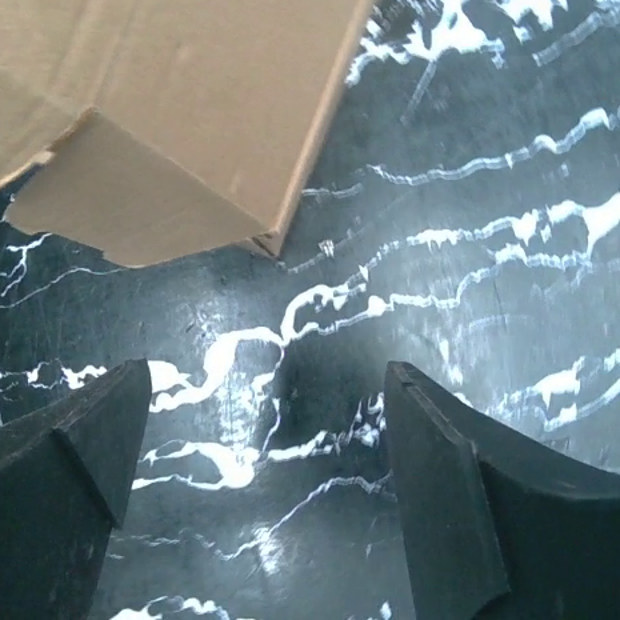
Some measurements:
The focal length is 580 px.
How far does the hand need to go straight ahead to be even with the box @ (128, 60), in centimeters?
3.6 cm
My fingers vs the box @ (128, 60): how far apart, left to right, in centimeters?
left by 2.7 cm
